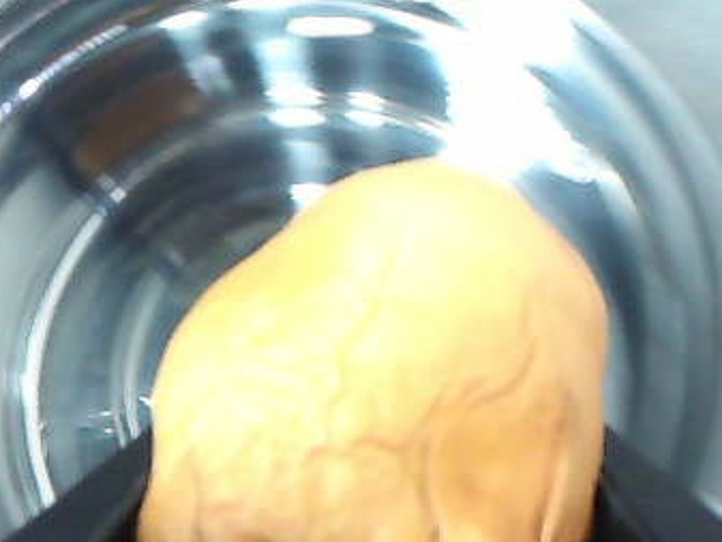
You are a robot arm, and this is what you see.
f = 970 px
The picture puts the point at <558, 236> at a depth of 103 mm.
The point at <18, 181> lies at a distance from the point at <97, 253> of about 47 mm.
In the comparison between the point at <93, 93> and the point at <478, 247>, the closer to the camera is the point at <478, 247>.
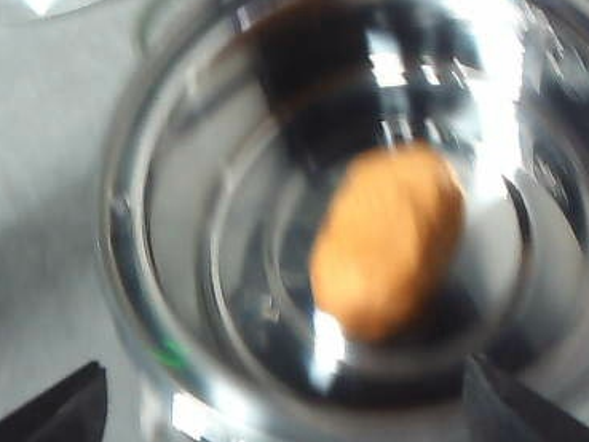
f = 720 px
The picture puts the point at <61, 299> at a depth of 449 mm.
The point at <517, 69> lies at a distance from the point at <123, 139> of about 181 mm.
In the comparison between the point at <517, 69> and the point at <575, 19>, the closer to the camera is the point at <575, 19>.
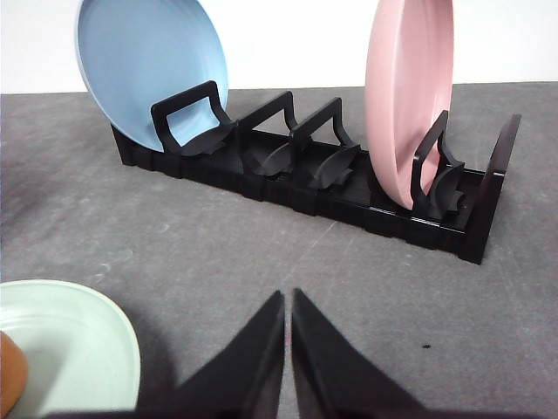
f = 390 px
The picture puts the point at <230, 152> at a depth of 480 mm.
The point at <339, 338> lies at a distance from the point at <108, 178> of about 422 mm.
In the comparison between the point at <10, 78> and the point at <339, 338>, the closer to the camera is the point at <339, 338>.
